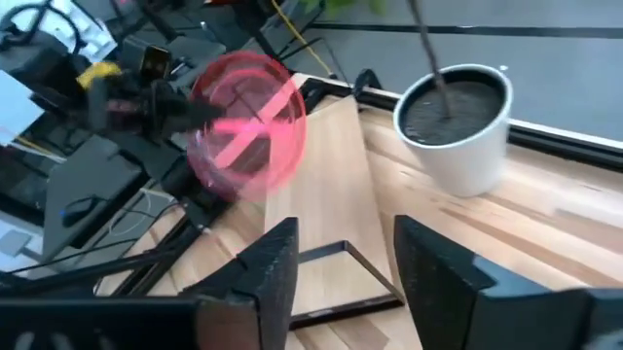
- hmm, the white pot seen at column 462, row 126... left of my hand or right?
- right
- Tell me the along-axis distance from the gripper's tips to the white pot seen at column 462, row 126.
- roughly 269 mm
